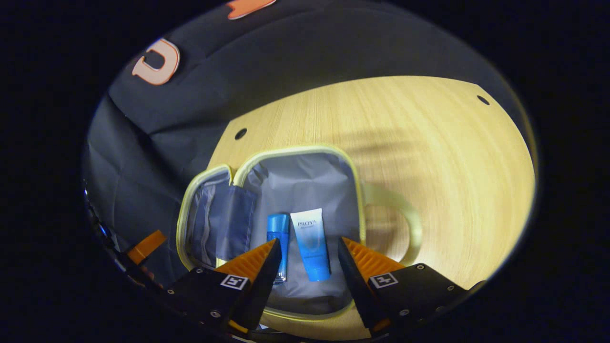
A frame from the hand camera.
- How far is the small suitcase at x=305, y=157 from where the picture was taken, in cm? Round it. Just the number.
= 23
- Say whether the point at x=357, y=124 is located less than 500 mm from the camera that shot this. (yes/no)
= Yes.
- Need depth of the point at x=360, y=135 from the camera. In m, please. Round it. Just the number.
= 0.28
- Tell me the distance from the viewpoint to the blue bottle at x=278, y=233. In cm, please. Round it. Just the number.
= 21
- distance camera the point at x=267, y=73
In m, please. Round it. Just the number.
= 0.32
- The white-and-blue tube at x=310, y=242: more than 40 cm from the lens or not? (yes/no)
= No.
